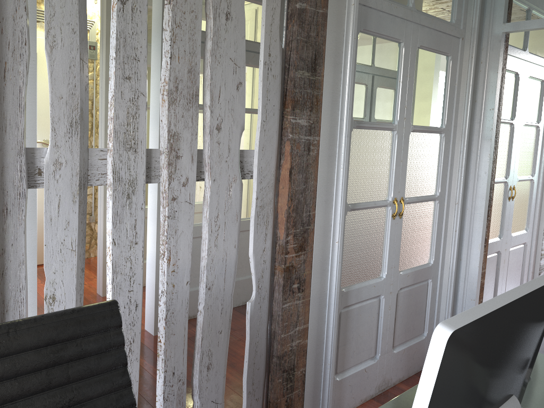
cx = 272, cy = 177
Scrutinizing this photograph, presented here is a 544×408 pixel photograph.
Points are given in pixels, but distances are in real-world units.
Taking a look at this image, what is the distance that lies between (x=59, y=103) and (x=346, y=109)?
122 centimetres

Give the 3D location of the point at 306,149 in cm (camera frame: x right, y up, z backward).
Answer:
(15, 12, -201)

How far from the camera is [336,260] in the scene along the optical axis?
2198 millimetres

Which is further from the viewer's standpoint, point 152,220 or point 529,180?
point 529,180

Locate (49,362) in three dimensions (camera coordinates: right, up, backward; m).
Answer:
(-0.52, -0.43, -1.09)

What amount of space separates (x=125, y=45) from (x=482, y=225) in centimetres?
244

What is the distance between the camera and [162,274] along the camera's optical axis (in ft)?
5.49

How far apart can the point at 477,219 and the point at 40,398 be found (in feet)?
8.75

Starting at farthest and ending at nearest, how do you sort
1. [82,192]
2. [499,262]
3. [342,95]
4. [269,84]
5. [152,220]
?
[499,262] → [152,220] → [342,95] → [269,84] → [82,192]

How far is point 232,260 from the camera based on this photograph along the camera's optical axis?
73.5 inches

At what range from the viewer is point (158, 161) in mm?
1621

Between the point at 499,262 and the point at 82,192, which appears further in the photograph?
the point at 499,262

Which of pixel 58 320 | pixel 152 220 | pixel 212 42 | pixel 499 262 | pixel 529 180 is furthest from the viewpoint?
pixel 529 180

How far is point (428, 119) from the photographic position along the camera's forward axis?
9.03 feet

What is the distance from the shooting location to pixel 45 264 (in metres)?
1.39

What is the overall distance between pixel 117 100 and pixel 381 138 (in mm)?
1439

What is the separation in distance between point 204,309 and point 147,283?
1.67 meters

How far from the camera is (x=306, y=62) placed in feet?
6.42

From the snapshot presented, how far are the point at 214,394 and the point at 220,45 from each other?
4.46ft

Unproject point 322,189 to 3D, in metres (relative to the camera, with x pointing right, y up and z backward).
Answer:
(0.22, -0.05, -2.11)

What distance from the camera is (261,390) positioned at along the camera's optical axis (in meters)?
2.06

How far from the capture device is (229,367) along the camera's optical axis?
291 cm

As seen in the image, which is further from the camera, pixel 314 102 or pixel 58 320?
pixel 314 102
